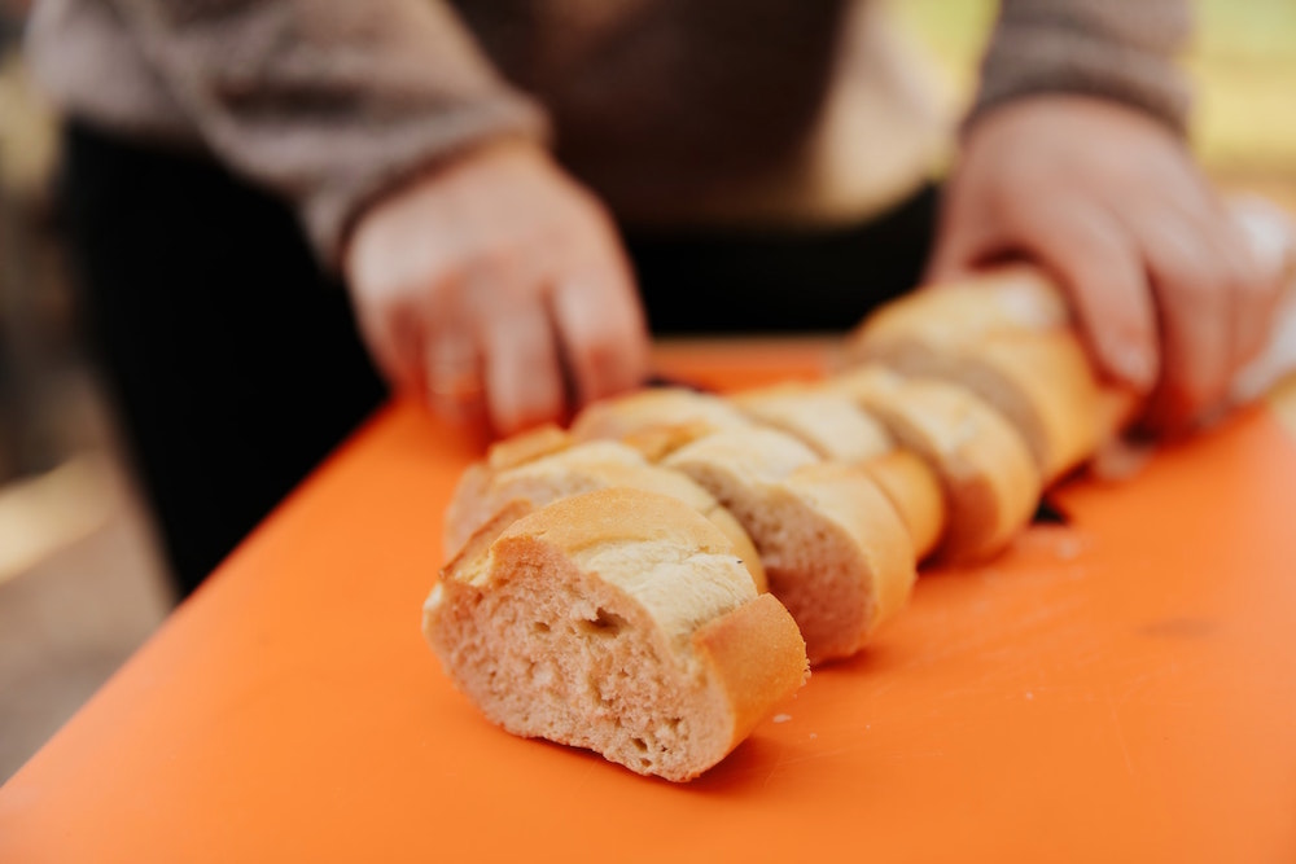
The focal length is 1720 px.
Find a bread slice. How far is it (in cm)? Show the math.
Position in the image: (616, 631)
Edges: (434, 590), (805, 678)
Apparent size = √((805 − 434)² + (678 − 590)²) = 381 px
Physical size ≈ 8.0 cm
Depth = focal length × physical size ÷ apparent size = 1720 × 8.0 ÷ 381 = 36.1 cm
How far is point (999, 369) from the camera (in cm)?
47.1
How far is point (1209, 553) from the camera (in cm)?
44.5
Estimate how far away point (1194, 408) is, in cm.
51.4
